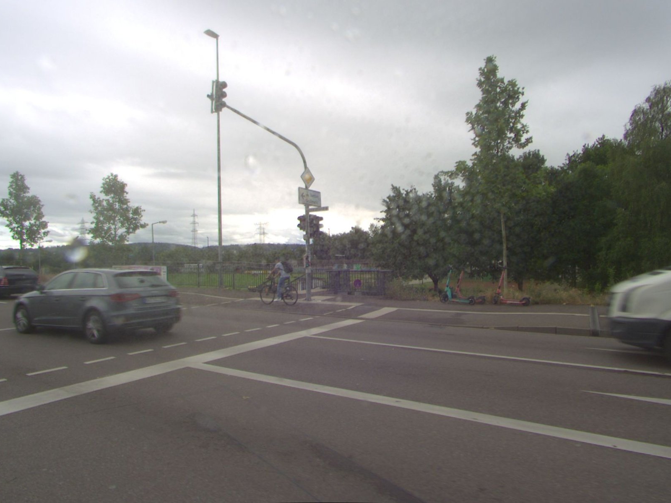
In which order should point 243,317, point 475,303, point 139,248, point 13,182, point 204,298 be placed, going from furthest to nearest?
point 13,182
point 139,248
point 204,298
point 475,303
point 243,317

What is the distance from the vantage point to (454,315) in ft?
38.8

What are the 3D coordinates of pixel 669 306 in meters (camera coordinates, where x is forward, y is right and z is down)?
(6.00, 4.77, 0.76)

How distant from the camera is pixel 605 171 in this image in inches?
1697

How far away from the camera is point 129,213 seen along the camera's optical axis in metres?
27.1

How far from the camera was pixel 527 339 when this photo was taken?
8.35 m

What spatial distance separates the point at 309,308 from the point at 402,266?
30.7 m

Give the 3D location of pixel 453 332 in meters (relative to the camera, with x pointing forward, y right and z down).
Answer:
(9.28, 2.66, 1.75)

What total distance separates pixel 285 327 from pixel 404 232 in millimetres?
33732

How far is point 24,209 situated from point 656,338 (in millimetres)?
37197

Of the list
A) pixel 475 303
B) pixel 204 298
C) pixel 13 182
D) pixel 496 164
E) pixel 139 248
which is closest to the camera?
pixel 475 303

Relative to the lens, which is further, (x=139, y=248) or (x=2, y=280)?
(x=139, y=248)

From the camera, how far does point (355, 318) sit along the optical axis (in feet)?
37.9

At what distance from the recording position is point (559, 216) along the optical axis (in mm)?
37307

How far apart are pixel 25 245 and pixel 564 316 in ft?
120

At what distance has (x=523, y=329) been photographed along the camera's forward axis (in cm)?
937

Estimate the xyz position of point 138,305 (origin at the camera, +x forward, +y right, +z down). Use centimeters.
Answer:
(751, -365, 96)

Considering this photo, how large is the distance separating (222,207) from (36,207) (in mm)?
20567

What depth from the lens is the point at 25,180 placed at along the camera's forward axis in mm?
31688

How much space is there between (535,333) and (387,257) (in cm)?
3644

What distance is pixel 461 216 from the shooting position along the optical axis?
39.5 metres

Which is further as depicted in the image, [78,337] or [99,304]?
[78,337]
